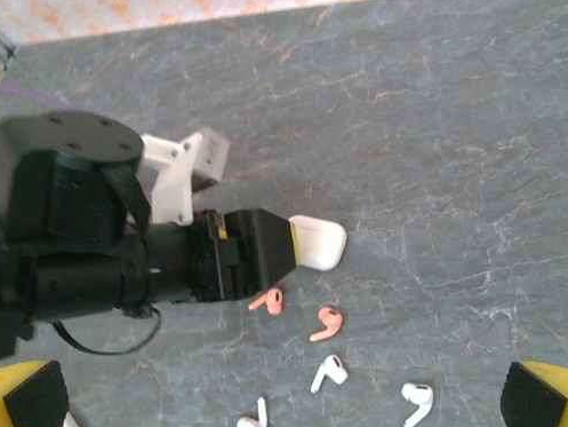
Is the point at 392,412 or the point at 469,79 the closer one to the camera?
the point at 392,412

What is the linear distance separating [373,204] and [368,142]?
0.070 meters

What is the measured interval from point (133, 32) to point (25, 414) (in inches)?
27.30

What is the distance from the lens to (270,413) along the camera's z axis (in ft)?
1.175

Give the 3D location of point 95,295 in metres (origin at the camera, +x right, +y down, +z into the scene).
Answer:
(-0.112, 0.049, 0.263)

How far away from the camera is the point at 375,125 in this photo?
1.491 ft

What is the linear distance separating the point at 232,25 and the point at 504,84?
1.169 ft

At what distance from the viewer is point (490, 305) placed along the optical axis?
344 mm

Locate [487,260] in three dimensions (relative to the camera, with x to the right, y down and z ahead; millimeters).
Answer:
(164, 38, 359)

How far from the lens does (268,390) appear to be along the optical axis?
1.204ft

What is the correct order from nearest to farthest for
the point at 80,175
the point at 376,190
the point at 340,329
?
1. the point at 80,175
2. the point at 340,329
3. the point at 376,190

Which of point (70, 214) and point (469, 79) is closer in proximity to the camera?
point (70, 214)

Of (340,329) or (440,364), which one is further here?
(340,329)

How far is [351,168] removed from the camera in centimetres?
44.0

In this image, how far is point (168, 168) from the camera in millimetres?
331

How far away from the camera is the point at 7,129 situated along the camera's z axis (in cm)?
20.8

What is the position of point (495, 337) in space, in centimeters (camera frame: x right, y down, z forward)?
(15.8, 9.2, 33.3)

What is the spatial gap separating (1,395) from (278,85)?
1.598 feet

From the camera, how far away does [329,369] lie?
35.2 centimetres

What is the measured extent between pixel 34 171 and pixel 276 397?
0.838 feet

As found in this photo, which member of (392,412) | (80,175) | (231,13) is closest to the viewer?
(80,175)

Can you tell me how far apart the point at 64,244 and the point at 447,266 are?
28.5 centimetres

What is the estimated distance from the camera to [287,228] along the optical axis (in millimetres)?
350
